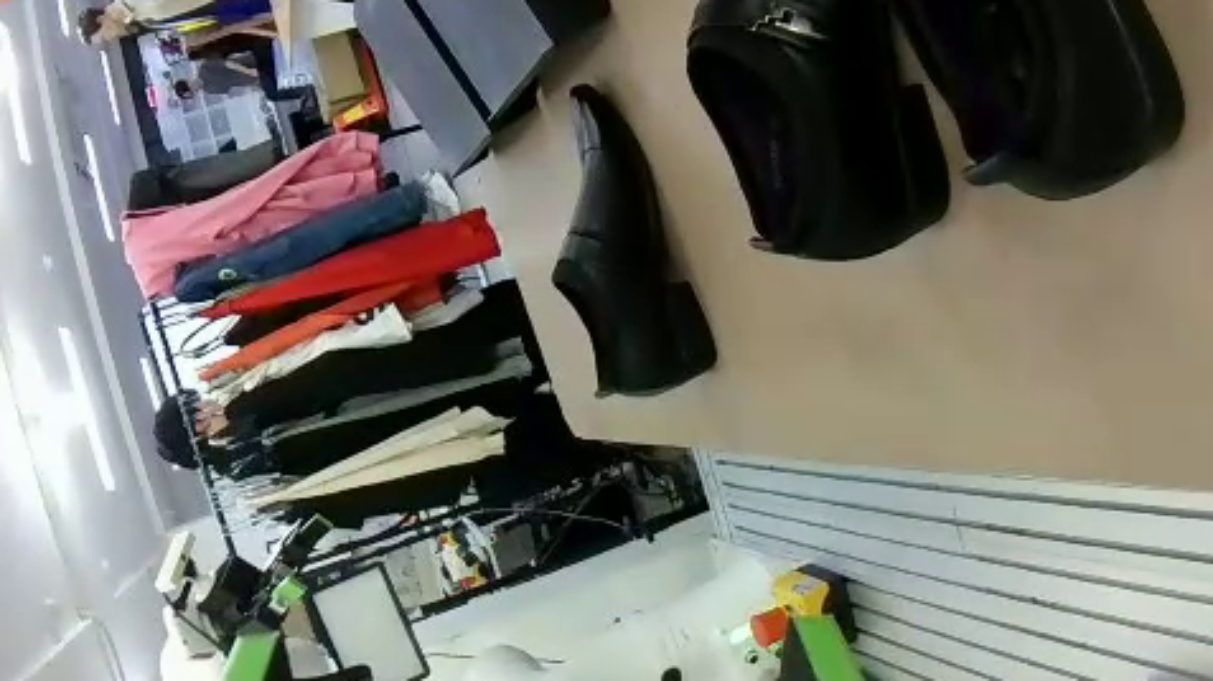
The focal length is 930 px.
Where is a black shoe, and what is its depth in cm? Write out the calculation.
Pixel: (642, 318)
Edges: (557, 263), (659, 224)
Size in the image = √((659 − 557)² + (263 − 224)²) = 109 px
True size ≈ 9.0 cm
Depth = focal length × true size / size in the image = 930 × 9.0 / 109 = 76.8 cm
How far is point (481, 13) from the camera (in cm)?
77.1
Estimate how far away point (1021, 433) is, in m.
0.437
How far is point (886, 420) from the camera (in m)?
0.554
